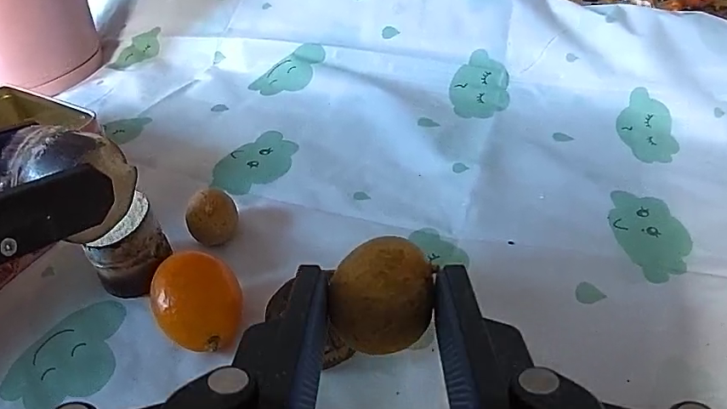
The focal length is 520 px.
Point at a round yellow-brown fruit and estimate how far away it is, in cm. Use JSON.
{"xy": [382, 283], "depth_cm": 11.5}
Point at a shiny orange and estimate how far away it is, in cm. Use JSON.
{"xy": [193, 291], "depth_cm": 17.8}
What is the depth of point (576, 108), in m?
0.340
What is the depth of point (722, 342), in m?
0.171
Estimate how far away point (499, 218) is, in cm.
24.8
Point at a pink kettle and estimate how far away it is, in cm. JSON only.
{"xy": [23, 30], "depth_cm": 37.4}
